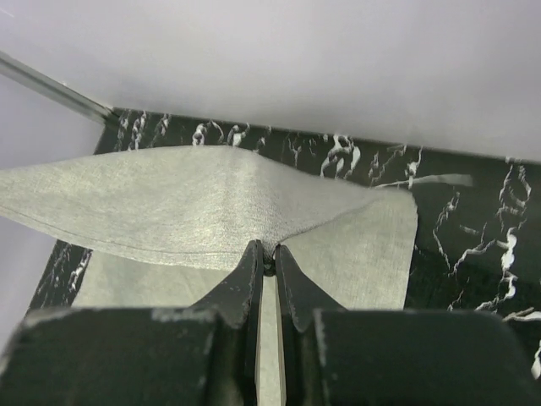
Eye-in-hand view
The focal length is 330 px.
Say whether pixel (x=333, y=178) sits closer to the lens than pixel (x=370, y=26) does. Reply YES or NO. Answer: NO
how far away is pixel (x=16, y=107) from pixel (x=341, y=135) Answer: I get 58.1 centimetres.
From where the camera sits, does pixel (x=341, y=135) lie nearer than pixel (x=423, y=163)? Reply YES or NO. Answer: NO
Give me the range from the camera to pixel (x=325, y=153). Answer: Approximately 39.3 centimetres.
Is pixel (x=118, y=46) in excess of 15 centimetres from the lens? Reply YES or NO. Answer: YES
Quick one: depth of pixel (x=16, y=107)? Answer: 58.4 centimetres.
